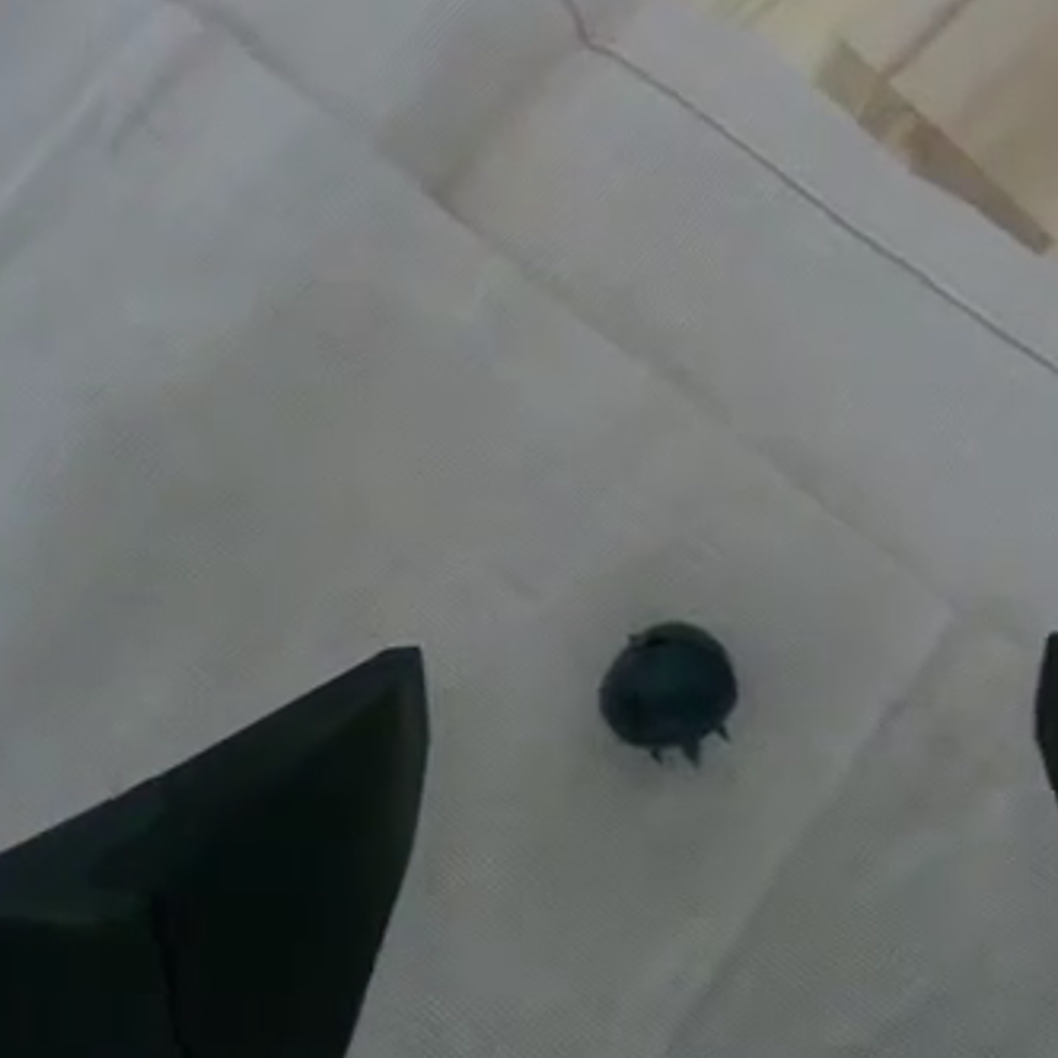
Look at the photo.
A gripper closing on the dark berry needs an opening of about 0.6 inches.
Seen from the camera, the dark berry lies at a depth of 4.7 inches.
